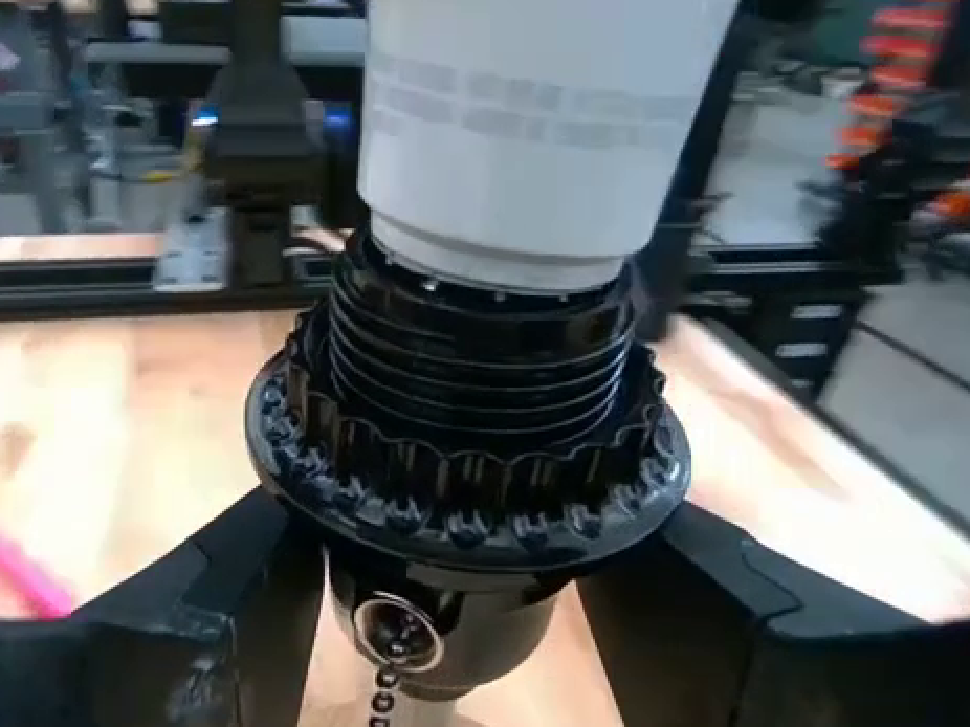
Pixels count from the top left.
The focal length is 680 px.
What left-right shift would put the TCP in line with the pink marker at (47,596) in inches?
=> It's 6.3 inches left.
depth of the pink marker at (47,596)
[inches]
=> Depth: 11.3 inches.
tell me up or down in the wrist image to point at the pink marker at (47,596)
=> Down, in the image.
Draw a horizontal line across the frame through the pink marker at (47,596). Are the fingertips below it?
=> No.
